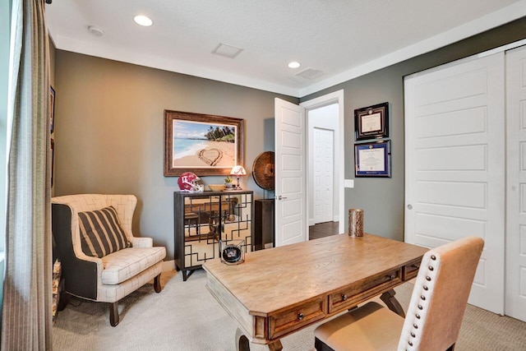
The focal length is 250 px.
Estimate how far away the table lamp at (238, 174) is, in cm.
349.6
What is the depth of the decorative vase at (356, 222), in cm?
199.9
